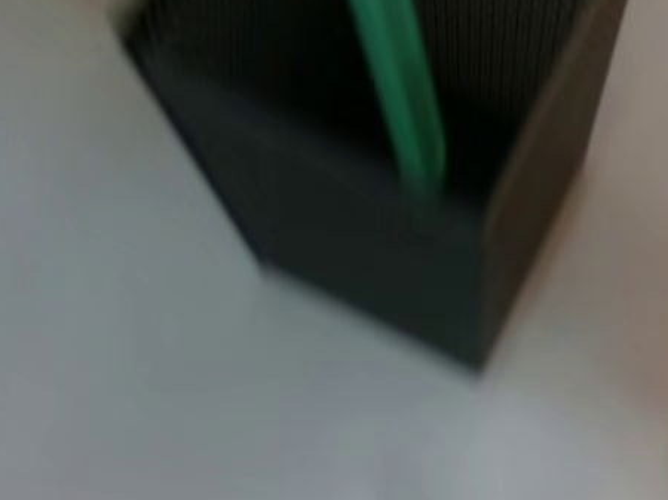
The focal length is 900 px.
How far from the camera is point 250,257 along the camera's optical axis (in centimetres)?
26.8

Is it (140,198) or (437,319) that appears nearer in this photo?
(437,319)

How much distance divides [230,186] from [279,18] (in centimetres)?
4.3

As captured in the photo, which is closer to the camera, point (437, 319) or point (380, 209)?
point (380, 209)

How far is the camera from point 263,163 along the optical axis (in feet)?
0.57

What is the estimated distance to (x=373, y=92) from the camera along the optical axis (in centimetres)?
27.2

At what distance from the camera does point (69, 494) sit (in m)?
0.25

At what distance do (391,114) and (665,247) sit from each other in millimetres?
91

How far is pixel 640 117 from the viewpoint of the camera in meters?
0.27

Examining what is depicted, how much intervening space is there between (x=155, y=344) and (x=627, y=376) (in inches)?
5.27

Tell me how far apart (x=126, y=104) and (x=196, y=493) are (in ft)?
0.41

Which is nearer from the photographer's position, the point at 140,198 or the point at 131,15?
the point at 131,15

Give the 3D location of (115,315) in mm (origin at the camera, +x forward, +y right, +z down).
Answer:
(271, -65, 19)

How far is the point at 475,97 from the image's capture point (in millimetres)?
259

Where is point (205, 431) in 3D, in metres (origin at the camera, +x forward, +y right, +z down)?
(0.254, -0.036, 0.051)

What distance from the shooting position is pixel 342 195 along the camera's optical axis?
0.17 m

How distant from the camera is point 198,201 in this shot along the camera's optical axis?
28.0cm
